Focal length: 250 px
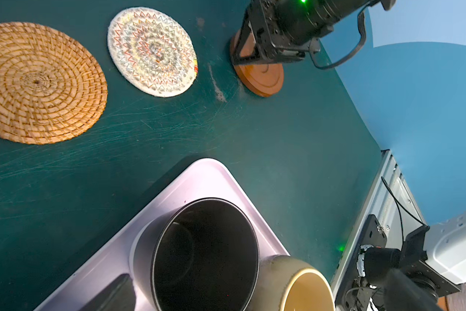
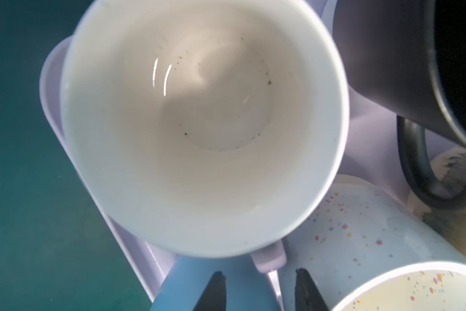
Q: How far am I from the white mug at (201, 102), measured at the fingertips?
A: 3.4 inches
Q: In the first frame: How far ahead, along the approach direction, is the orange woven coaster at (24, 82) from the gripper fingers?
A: 6.0 inches
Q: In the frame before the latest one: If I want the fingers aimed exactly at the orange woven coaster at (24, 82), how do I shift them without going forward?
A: left 7.9 inches and up 1.3 inches
